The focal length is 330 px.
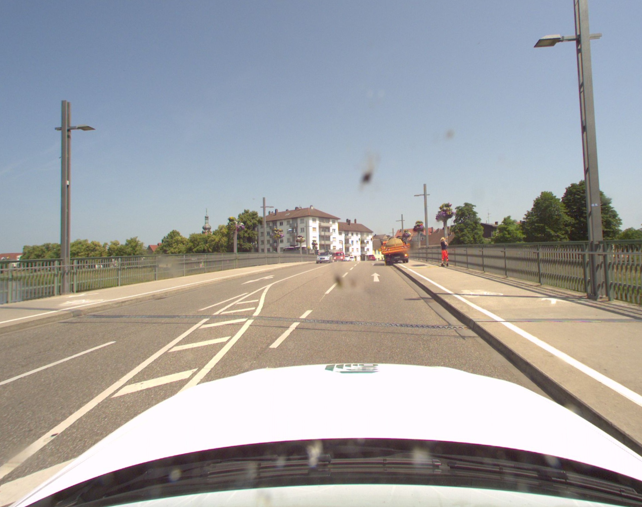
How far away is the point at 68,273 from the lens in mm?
12625

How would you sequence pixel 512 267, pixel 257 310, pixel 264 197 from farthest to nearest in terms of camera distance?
pixel 264 197, pixel 512 267, pixel 257 310

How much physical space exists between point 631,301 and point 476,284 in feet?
15.7

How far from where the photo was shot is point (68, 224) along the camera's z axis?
41.2 feet

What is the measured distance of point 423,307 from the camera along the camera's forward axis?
27.0 feet

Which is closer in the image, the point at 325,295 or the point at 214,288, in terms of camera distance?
the point at 325,295

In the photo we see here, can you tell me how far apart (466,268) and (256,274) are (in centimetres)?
1323

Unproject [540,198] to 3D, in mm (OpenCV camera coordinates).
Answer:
(49800, -12173, 69216)

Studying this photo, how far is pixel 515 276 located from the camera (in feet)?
36.0

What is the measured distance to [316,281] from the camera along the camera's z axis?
15.0 m

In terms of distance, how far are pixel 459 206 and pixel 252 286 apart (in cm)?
6744

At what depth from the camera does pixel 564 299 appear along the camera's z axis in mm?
7057

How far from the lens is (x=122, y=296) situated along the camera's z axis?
12053mm

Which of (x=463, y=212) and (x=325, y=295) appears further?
(x=463, y=212)

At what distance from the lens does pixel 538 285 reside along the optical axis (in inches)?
376

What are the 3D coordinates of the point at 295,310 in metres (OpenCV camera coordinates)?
(-0.57, 1.37, 8.05)

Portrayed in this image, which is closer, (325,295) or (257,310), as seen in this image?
(257,310)

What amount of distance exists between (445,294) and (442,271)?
8.20m

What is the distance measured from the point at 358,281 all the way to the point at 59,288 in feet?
36.3

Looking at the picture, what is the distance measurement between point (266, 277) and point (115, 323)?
11.7 metres

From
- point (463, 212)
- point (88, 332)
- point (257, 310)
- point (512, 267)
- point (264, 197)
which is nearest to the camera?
point (88, 332)

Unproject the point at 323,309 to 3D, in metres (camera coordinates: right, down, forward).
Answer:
(0.11, 1.37, 8.27)

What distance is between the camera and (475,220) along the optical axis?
69.1m
